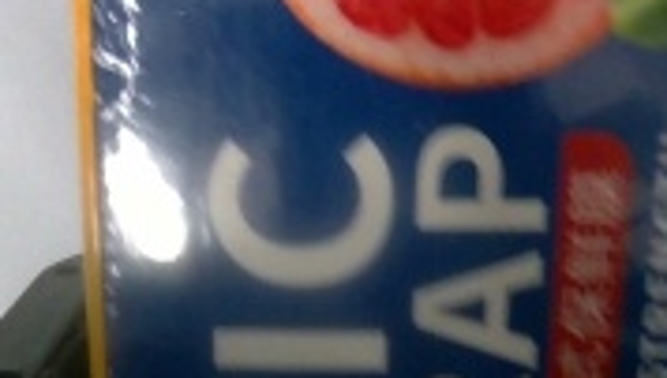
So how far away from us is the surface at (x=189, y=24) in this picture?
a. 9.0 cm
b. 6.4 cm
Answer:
b
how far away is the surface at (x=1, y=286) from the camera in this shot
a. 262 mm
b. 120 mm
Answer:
b
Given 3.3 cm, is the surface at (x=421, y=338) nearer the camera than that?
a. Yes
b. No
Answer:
b
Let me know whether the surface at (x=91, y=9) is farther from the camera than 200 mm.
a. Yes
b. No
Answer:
b
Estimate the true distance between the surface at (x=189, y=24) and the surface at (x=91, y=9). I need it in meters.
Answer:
0.008 m
